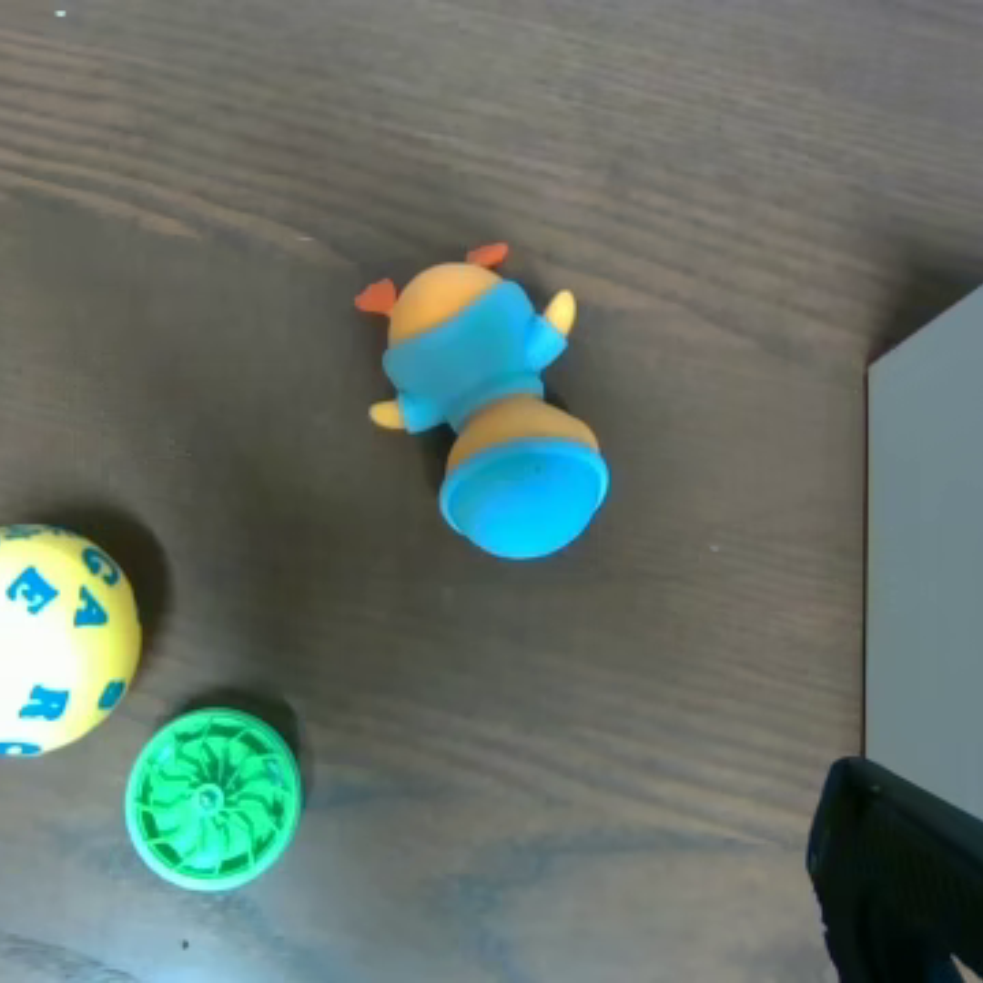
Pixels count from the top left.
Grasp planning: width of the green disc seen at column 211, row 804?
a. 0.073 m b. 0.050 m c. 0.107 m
b
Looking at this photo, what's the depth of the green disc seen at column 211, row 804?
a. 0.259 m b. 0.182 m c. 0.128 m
a
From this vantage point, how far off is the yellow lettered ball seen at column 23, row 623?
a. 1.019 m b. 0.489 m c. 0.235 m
c
